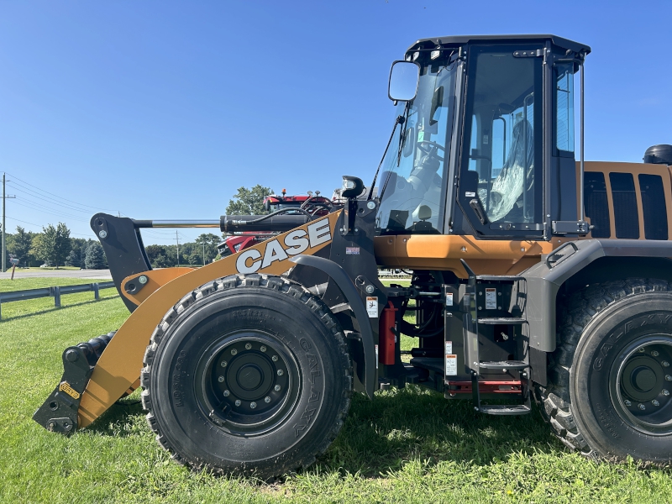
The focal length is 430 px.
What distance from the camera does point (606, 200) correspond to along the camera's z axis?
3.74m

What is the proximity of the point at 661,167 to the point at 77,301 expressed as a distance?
1523 centimetres

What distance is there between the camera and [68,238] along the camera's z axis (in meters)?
61.3

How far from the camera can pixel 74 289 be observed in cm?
1380

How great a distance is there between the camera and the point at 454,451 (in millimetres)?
3074

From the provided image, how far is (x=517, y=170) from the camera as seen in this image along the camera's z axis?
10.8 ft

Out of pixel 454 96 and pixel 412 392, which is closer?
pixel 454 96

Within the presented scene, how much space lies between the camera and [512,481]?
8.89 ft

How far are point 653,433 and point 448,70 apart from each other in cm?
296

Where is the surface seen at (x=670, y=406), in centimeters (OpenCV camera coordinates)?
(232, 107, 296)

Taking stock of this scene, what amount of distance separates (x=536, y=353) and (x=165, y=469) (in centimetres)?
259

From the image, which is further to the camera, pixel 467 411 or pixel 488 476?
pixel 467 411

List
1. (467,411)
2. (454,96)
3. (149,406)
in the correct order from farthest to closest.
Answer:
(467,411) → (454,96) → (149,406)

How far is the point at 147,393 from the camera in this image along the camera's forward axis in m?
2.72

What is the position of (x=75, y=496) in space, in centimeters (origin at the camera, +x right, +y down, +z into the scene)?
(-149, 140, 244)

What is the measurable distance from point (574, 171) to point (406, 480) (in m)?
2.56

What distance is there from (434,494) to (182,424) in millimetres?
1605

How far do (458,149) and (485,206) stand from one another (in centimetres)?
47

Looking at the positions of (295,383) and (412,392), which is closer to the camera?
(295,383)

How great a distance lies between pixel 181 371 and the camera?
107 inches

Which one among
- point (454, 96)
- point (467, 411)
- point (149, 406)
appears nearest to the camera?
point (149, 406)

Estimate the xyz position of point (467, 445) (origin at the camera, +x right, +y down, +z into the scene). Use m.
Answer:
(0.97, 1.43, 3.16)

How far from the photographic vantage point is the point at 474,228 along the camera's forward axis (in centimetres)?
318
